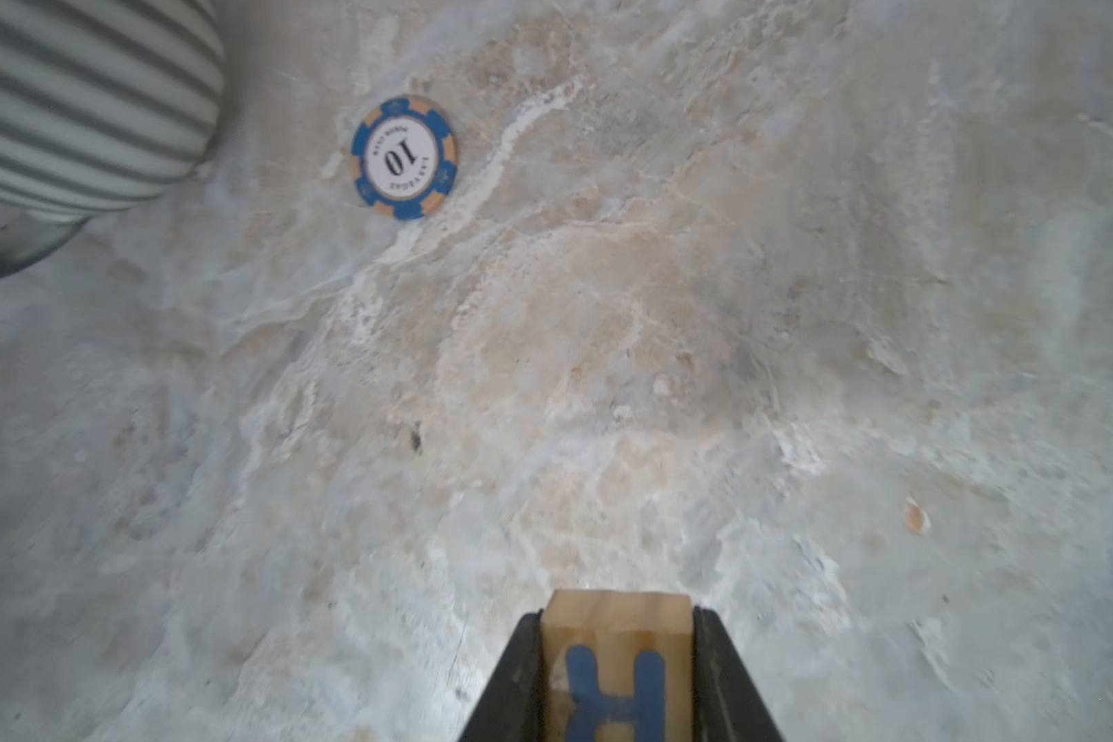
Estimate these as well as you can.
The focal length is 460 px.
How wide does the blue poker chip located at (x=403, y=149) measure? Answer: about 40 mm
